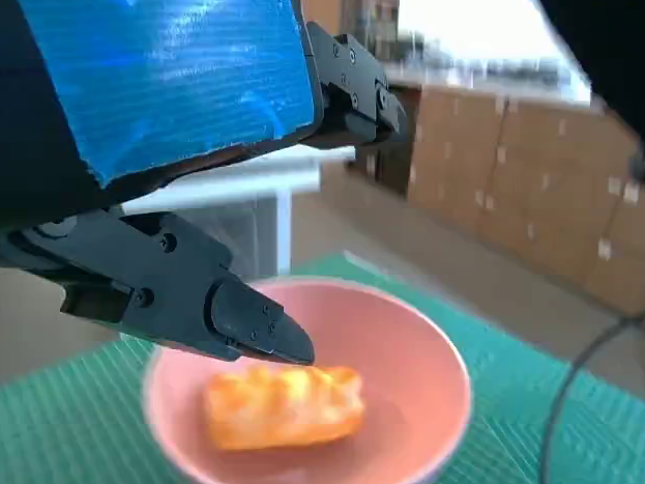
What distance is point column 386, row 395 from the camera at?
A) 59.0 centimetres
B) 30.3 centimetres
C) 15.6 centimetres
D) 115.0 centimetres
B
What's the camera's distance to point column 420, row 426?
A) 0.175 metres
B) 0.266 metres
B
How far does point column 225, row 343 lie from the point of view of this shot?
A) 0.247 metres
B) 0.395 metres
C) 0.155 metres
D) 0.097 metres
D
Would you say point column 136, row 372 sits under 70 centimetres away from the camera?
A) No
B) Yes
B
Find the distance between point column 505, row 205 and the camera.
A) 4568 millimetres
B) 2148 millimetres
B
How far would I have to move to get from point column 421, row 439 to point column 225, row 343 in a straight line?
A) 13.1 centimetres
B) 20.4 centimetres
B
